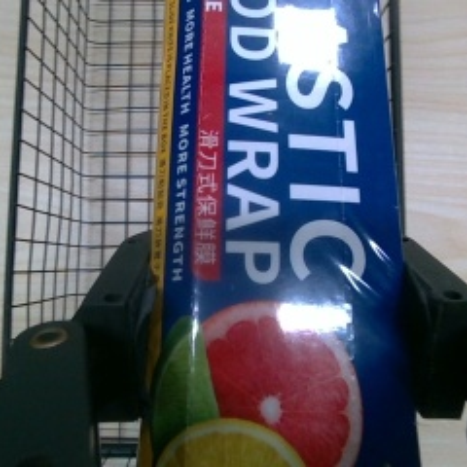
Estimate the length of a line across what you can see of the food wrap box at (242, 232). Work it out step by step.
Actual size ~ 5.0 cm
Opposite edges: (154, 232), (399, 232)
Apparent size = 399 - 154 = 245 px
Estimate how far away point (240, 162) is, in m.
0.086
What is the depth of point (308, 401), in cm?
7.5
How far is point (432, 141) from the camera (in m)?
0.240
